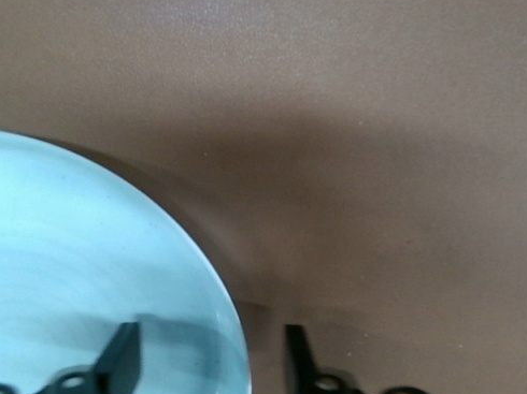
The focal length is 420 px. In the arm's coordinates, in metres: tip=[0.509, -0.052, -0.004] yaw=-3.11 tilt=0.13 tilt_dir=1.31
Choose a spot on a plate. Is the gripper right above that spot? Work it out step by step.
Plate: at (30, 250)
Spot straight below the gripper: (215, 347)
Error right in the picture ≈ -0.068 m
Error up in the picture ≈ 0.041 m
Picture right, in the arm's axes = (cos(yaw), sin(yaw)) = (cos(-3.11), sin(-3.11)) = (-1.000, -0.032)
Picture up, in the arm's axes = (-sin(yaw), cos(yaw)) = (0.032, -1.000)
Move = error right × picture right + error up × picture up = -0.068 × (-1.000, -0.032) + 0.041 × (0.032, -1.000) = (0.069, -0.039) m
New position = tip + move = (0.509, -0.052) + (0.069, -0.039) = (0.578, -0.091) m
Length of the move = √(0.069² + (-0.039)²) = 0.079 m
Lined up (within 0.02 m)? 0.079 ≥ 0.02, so no
